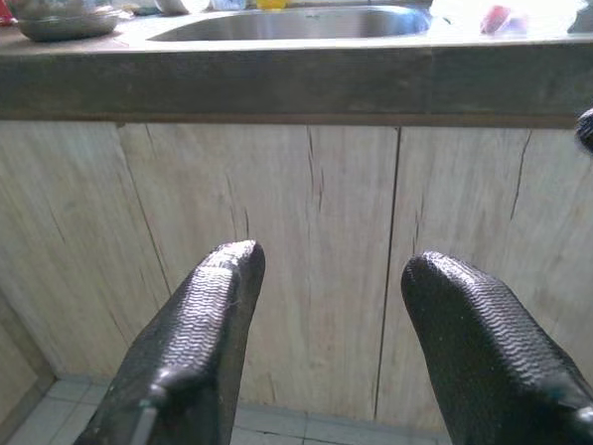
1. Give me the direct distance from the surface at (348, 164) to the surface at (267, 190). Report lengths in cm. Roughly is fine. Format: JSON
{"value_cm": 12}
2. Give me the direct distance from the surface at (252, 178) to the surface at (237, 364). Report lengths in cm. Roughly is fine. Format: JSON
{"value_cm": 50}
3. Give me the direct distance from the surface at (369, 423) to the surface at (177, 119). Report lengths in cm. Roughly is fine. Format: JSON
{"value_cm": 73}
4. I'd like to know which is nearer the camera: the surface at (267, 190) or the surface at (237, 364). Format: JSON
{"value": "surface at (237, 364)"}
5. What distance separates the surface at (369, 423) from the camera? Report lengths in cm. Roughly is fine. Format: JSON
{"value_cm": 86}
6. Give me the depth of the surface at (348, 164). Report lengths in cm. Roughly is fine. Format: JSON
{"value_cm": 51}
